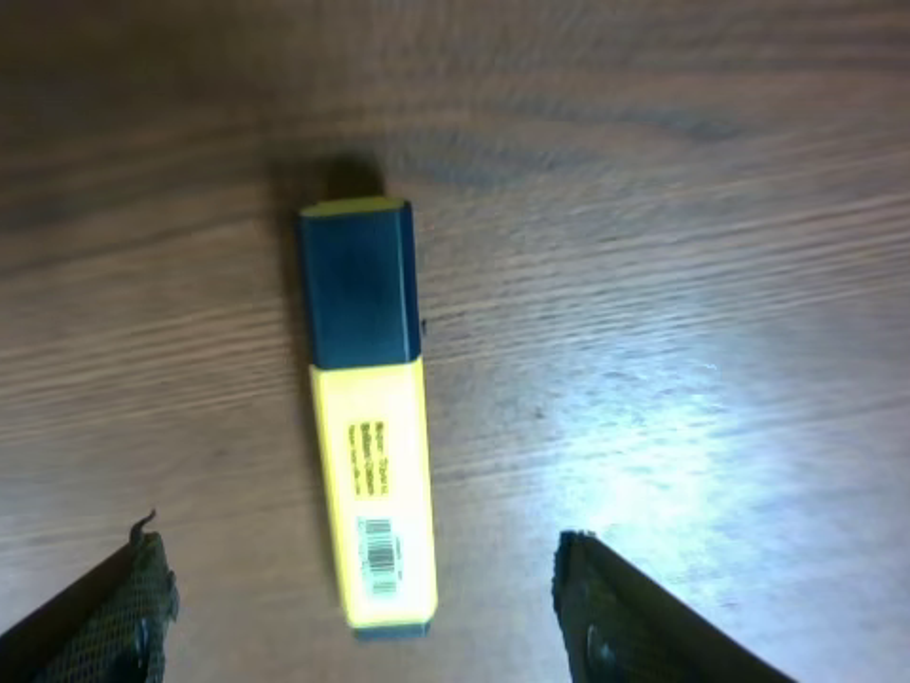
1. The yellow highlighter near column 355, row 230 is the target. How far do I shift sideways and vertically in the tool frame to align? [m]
0.003 to the left, 0.039 up
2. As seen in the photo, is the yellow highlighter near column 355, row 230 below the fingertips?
no
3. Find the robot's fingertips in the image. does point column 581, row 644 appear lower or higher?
lower
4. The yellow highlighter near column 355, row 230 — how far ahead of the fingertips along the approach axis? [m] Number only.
0.050
